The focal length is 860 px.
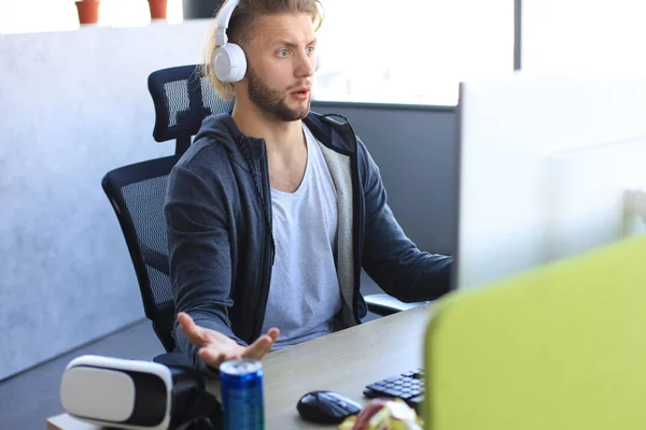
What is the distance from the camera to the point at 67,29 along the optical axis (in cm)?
306

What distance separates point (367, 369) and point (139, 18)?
2.70 meters

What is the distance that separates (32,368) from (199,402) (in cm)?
208

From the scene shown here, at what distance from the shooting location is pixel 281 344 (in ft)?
5.57

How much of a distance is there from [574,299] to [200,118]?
1.51 meters

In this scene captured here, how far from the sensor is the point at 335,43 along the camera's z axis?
3629mm

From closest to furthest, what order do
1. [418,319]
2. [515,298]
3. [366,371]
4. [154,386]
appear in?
[515,298], [154,386], [366,371], [418,319]

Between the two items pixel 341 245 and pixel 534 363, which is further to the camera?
pixel 341 245

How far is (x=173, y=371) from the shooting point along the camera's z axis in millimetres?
1118

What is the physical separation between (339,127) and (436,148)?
126cm

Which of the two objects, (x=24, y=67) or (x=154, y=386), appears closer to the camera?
(x=154, y=386)

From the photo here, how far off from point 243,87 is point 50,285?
5.30ft

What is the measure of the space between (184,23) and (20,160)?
973 millimetres

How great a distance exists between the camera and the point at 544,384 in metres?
0.78

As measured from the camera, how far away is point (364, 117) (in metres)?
3.32

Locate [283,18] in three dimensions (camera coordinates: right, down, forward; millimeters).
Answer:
(-80, -399, 1742)

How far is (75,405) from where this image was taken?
1.13 m

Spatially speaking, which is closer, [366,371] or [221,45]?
[366,371]

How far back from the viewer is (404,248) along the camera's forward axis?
6.15ft

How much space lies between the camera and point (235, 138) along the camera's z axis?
1720 millimetres

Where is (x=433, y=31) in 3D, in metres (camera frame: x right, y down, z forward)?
(0.42, -0.70, 3.27)

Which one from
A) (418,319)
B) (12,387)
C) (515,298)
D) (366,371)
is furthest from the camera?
(12,387)

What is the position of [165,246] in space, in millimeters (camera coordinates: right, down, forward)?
(-354, 71, 1925)
